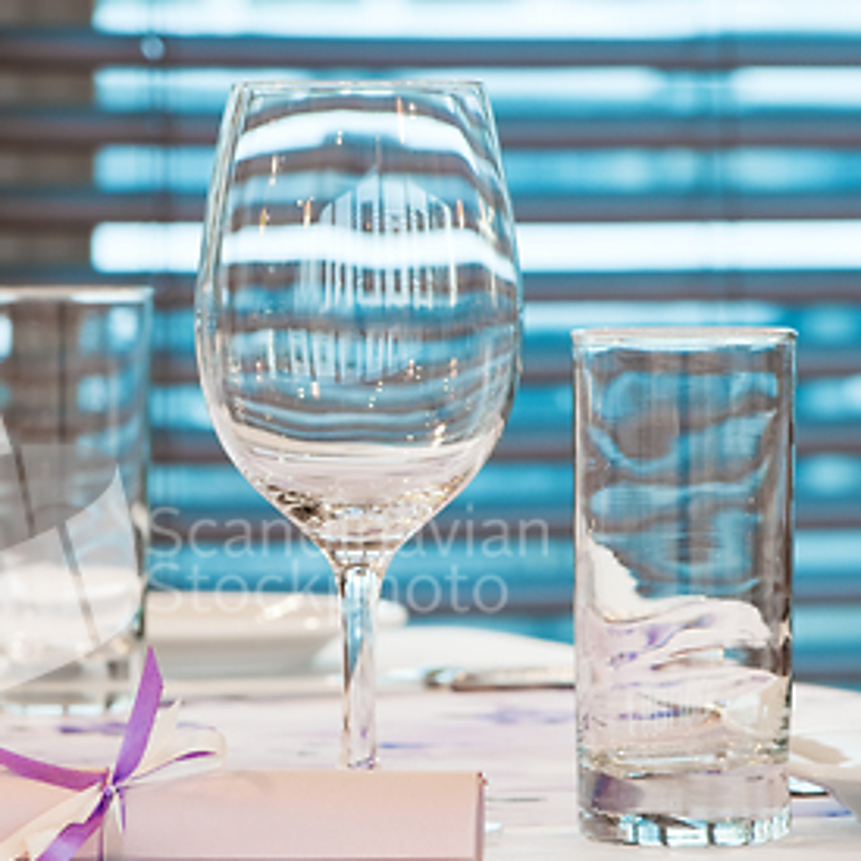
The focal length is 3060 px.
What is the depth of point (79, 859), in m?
0.859
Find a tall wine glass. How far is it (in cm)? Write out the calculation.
Pixel: (361, 320)
Edges: (355, 82), (361, 765)
Size in pixels = √((361 − 355)² + (765 − 82)²) = 683 px
Real size ≈ 19.4 cm
Distance = focal length × real size / size in pixels = 3060 × 19.4 / 683 = 86.9 cm
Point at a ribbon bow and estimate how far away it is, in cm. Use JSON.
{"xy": [104, 787], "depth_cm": 85.5}
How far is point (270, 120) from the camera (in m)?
0.882
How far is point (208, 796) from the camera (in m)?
0.850
